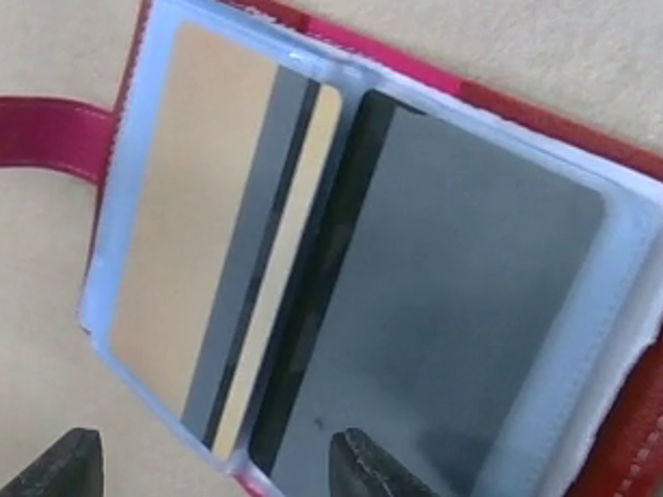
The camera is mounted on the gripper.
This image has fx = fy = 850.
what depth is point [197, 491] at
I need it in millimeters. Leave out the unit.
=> 216
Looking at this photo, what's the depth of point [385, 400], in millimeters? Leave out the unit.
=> 161
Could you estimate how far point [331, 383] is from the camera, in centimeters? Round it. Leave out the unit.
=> 17
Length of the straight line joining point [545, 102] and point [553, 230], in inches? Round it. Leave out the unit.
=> 1
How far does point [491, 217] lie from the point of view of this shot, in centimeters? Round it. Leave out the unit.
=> 14
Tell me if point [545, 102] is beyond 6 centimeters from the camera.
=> yes
